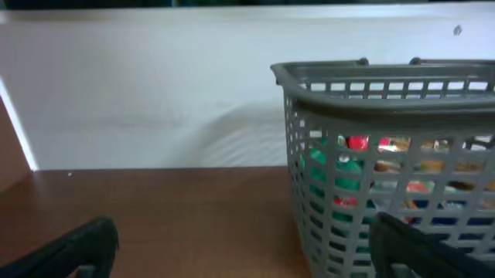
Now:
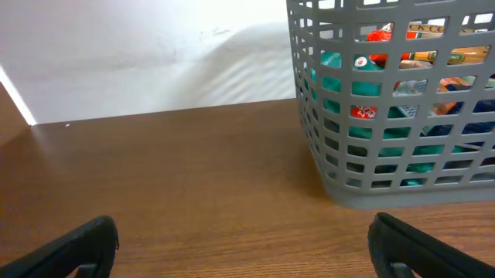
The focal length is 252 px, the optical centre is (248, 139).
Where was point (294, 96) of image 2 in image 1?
[285, 165]
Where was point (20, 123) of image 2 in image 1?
[23, 168]
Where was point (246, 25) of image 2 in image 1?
[247, 101]
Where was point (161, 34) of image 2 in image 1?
[171, 102]
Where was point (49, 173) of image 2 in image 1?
[48, 228]
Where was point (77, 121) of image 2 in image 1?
[80, 171]
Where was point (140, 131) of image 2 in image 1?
[140, 188]
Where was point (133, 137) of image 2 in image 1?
[133, 195]
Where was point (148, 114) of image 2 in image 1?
[148, 170]
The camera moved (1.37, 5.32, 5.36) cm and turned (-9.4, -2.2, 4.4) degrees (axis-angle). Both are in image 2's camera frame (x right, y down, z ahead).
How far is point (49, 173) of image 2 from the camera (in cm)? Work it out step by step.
Same point in image 1: (48, 228)
Lens distortion: small
Corrected for the turn = (48, 228) rotated by (9.4, 2.2, -4.4) degrees = (77, 195)
Parallax in x = 77 - 49 = 28 px
Pixels from centre = 77 - 248 = -171 px
Depth = (focal length * move right - pixels from centre * move ahead) / parallax = (252 * 1.37 - (-171) * 5.36) / 28 = (345.24 - (-916.56)) / 28 = 1261.8 / 28 = 45.1 cm
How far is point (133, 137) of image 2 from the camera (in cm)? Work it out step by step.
Same point in image 1: (133, 195)
Lens distortion: small
Corrected for the turn = (133, 195) rotated by (9.4, 2.2, -4.4) degrees = (150, 160)
Parallax in y = 160 - 137 = 23 px
Pixels from centre = 160 - 139 = 21 px
Depth = (focal length * move down - pixels from centre * move ahead) / parallax = (252 * 5.32 - 21 * 5.36) / 23 = (1340.64 - 112.56) / 23 = 1228.08 / 23 = 53.4 cm
